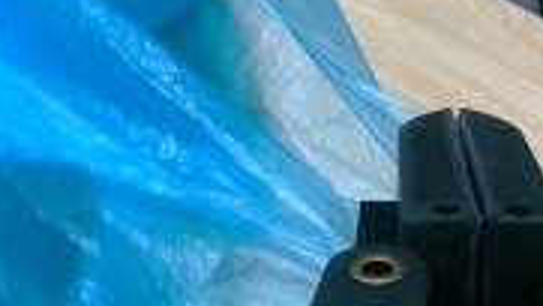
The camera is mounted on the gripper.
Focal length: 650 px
> Report the depth value at the point at (538,151). Report lengths in centimetres.
36.4 centimetres
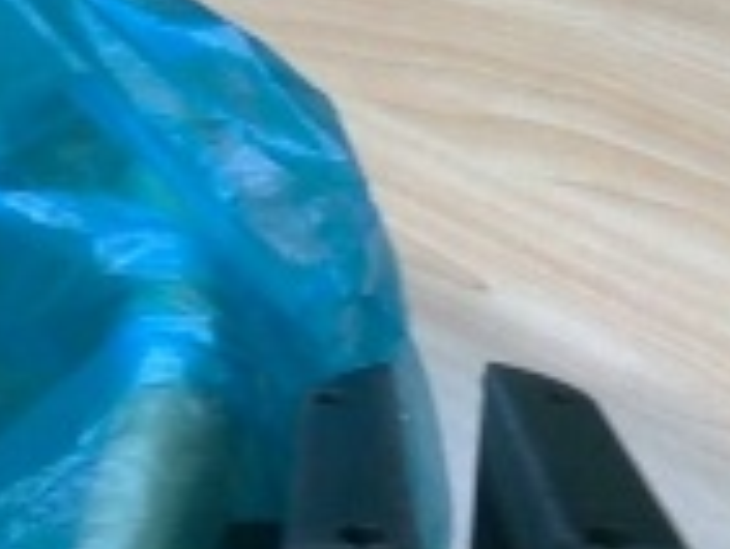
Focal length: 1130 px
> Report the depth value at the point at (675,494). Report lengths in centimetres.
28.8 centimetres
